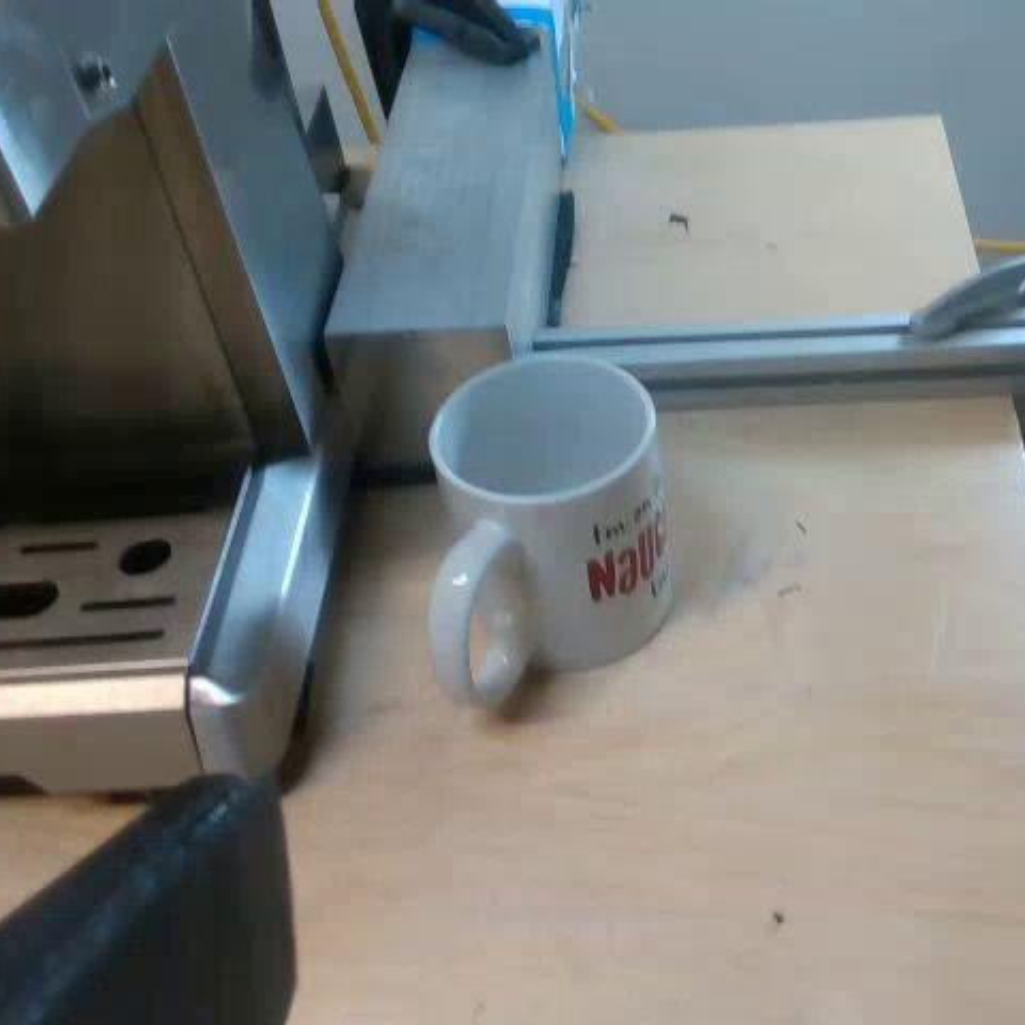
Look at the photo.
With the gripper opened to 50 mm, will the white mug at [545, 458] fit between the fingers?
No.
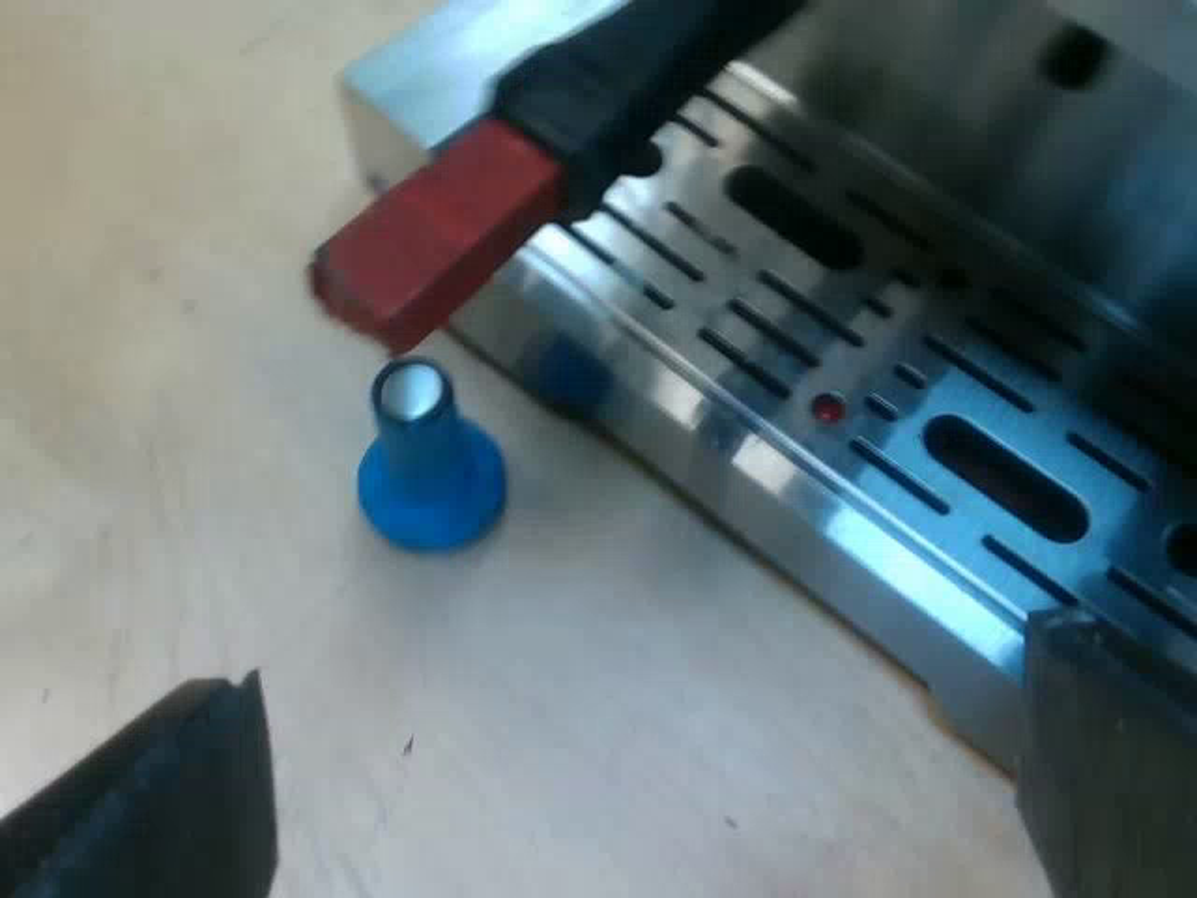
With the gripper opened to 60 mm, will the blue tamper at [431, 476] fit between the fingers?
Yes.
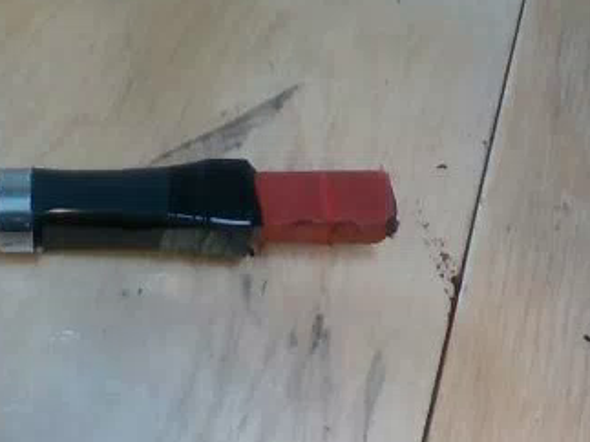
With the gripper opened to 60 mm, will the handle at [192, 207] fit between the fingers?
Yes.
